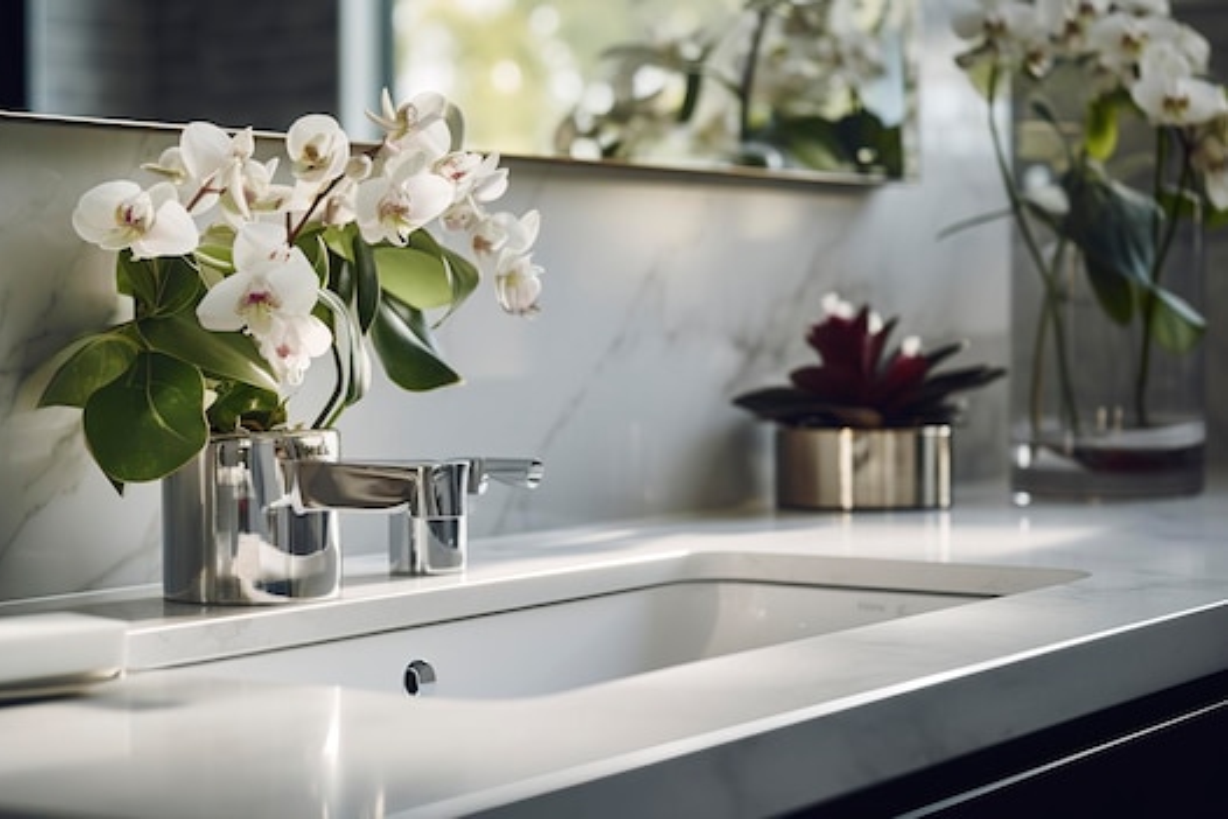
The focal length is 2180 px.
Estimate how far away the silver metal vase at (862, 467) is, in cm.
204.7
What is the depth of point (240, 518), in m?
1.36
